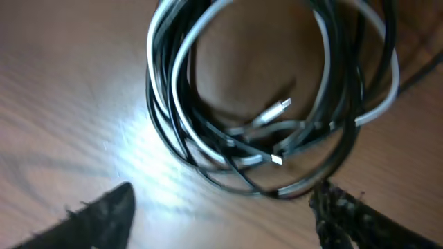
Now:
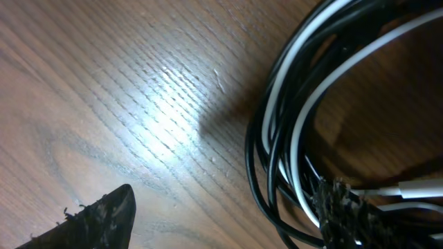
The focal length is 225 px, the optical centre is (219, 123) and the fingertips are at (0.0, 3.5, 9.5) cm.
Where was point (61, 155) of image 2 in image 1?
[30, 175]
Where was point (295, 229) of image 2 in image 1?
[213, 171]
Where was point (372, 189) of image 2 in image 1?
[248, 123]
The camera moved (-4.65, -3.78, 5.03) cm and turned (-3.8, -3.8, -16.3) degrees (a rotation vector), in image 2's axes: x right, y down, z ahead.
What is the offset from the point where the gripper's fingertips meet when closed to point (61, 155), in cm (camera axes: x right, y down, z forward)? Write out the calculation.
Match in image 1: (30, 175)
Lens distortion: small
Without the rotation = (30, 175) rotated by (3.8, 3.8, 16.3) degrees = (50, 108)
Shift in y = 108 - 155 = -47 px
Pixels from centre = 108 - 123 = -15 px
Depth = (focal length × move down - pixels from centre × move ahead) / shift = (225 × (-3.78) - (-15) × 5.03) / (-47) = (-850.5 - (-75.45)) / (-47) = -775.05 / (-47) = 16.5 cm
Right of the camera = (x - centre x) × depth / focal length = (61 - 219) × 16.5 / 225 = -11.6 cm
Down from the camera = (y - centre y) × depth / focal length = (155 - 123) × 16.5 / 225 = 2.3 cm
From the fingertips = (right, down, depth) - fingertips = (-11.6, 2.3, 16.5) - (0.0, 3.5, 9.5) = (-11.6, -1.2, 7.0) cm
Between the fingers? no
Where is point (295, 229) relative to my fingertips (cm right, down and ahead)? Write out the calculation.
Match in image 1: (213, 171)
Lens distortion: small
Without the rotation = (213, 171) rotated by (3.8, 3.8, 16.3) degrees = (217, 154)
Shift in x = 217 - 295 = -78 px
Pixels from centre = 217 - 219 = -2 px
Depth = (focal length × move right - pixels from centre × move ahead) / shift = (225 × (-4.65) - (-2) × 5.03) / (-78) = (-1046.25 - (-10.06)) / (-78) = -1036.19 / (-78) = 13.3 cm
Right of the camera = (x - centre x) × depth / focal length = (295 - 219) × 13.3 / 225 = 4.5 cm
Down from the camera = (y - centre y) × depth / focal length = (229 - 123) × 13.3 / 225 = 6.3 cm
From the fingertips = (right, down, depth) - fingertips = (4.5, 6.3, 13.3) - (0.0, 3.5, 9.5) = (4.5, 2.8, 3.8) cm
Between the fingers? no
